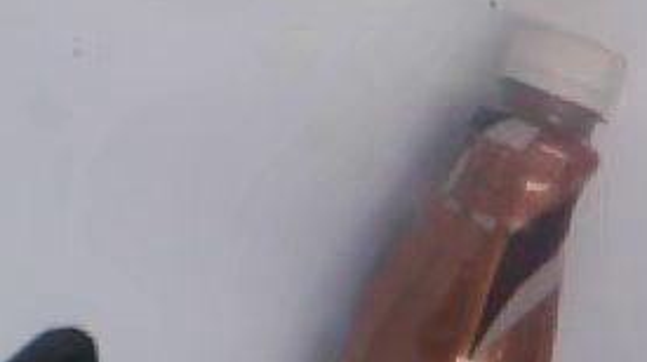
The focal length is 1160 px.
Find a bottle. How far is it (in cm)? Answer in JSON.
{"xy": [445, 342], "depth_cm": 30.0}
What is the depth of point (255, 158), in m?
0.345
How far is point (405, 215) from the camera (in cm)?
35.0
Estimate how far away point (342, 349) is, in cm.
32.0
